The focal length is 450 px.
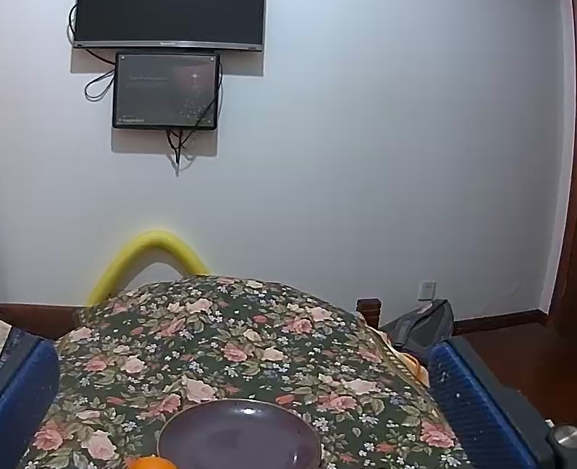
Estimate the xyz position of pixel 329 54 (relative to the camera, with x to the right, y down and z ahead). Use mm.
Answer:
(179, -740, 1735)

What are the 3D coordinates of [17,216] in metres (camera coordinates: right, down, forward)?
(-1.104, -0.063, 1.581)

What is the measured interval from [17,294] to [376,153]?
1.68 metres

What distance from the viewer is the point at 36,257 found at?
1.64m

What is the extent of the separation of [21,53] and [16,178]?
0.52 meters

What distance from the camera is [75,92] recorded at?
5.035 ft

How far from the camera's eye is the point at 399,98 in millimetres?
1848

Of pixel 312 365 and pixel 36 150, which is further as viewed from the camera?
pixel 36 150

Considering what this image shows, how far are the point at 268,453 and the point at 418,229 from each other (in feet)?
5.46

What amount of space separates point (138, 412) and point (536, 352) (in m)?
2.14

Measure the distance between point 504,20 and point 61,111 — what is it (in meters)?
2.13

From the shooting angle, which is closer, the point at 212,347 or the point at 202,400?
the point at 202,400

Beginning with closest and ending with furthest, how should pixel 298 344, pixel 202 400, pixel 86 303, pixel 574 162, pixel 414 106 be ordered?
pixel 202 400
pixel 298 344
pixel 86 303
pixel 414 106
pixel 574 162

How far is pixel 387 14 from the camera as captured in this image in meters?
1.75

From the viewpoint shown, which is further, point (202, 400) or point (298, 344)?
point (298, 344)

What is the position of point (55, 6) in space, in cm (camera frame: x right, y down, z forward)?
(-91.6, -91.3, 142.9)

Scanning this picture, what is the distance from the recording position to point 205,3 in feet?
4.93

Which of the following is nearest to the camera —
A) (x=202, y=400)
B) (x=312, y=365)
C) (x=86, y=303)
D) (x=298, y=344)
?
(x=202, y=400)

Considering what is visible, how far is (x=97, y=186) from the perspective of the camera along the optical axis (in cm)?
164.1

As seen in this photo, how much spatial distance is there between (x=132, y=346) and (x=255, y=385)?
0.27 meters

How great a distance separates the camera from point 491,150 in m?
2.02

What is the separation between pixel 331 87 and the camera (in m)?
1.77

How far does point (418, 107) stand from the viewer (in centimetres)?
187.9
